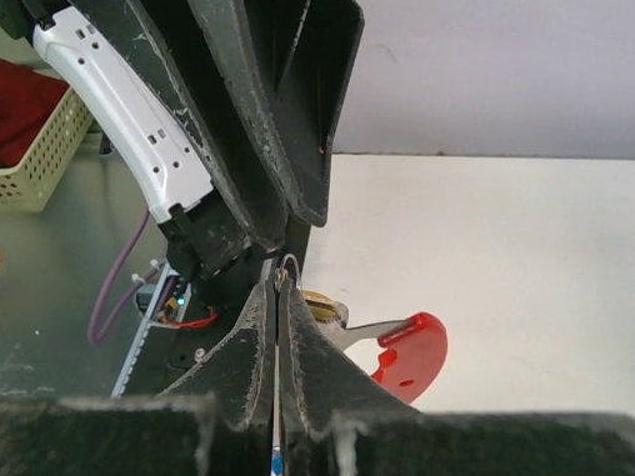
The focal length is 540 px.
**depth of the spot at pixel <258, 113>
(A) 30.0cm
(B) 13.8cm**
(B)

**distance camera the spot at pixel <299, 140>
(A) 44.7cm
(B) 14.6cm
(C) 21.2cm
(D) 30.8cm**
(B)

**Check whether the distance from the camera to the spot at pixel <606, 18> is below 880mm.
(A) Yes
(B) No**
(A)

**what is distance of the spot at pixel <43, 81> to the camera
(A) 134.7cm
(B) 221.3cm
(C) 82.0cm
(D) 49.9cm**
(C)

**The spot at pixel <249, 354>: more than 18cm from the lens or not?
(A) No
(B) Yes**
(A)

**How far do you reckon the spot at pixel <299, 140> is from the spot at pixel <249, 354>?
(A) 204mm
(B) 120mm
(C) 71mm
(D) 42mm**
(C)

